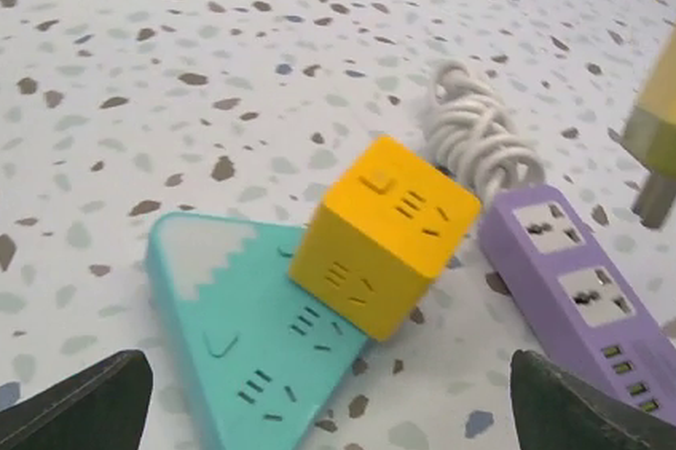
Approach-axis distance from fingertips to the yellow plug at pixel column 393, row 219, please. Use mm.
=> In the gripper's forward direction, the gap from the tips to the yellow plug at pixel column 393, row 219 measures 108 mm.
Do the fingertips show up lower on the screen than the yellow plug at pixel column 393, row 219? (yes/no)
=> Yes.
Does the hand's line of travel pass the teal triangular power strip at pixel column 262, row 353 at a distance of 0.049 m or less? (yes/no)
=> no
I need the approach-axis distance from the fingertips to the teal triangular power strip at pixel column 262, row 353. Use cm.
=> Along where the gripper points, the separation between its tips and the teal triangular power strip at pixel column 262, row 353 is 7.3 cm.
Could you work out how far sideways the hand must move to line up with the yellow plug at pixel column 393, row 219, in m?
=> To line the gripper up with the yellow plug at pixel column 393, row 219, it needs to move 0.022 m to the right.
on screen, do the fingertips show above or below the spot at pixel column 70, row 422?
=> In the photo, the fingertips are above the spot at pixel column 70, row 422.
